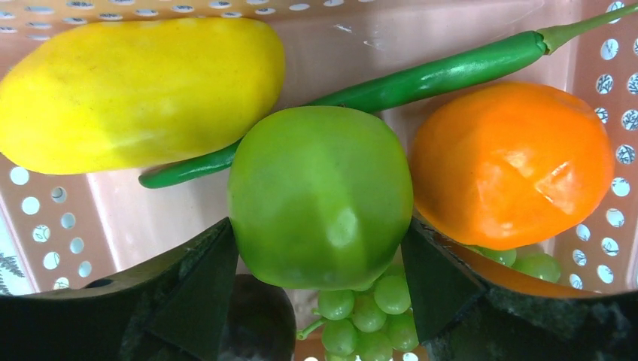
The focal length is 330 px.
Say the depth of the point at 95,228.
The camera is 0.193 m from the point at 95,228.
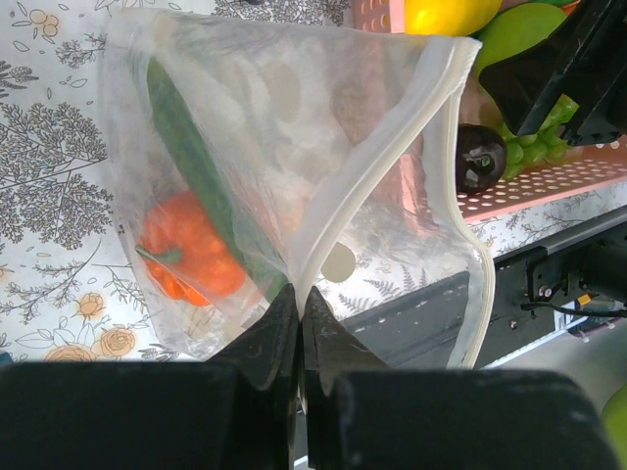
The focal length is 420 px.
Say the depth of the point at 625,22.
The camera is 0.250 m from the point at 625,22.
